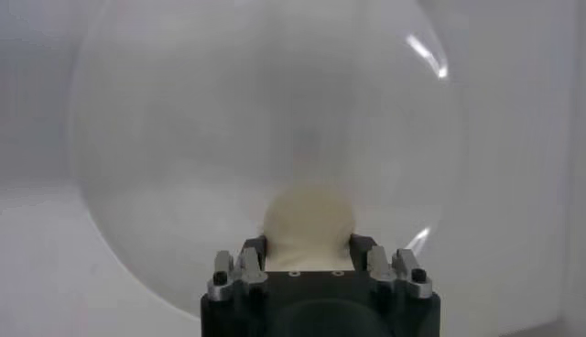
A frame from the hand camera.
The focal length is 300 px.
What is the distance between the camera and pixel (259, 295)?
14.7 cm
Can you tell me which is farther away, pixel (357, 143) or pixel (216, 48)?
pixel (357, 143)
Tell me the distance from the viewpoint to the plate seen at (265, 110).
25.0 cm
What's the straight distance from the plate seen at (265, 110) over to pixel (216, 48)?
6.0 cm
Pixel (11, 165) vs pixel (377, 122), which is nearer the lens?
pixel (11, 165)
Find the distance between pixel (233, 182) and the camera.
24.8 cm
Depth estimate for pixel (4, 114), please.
20.5 cm
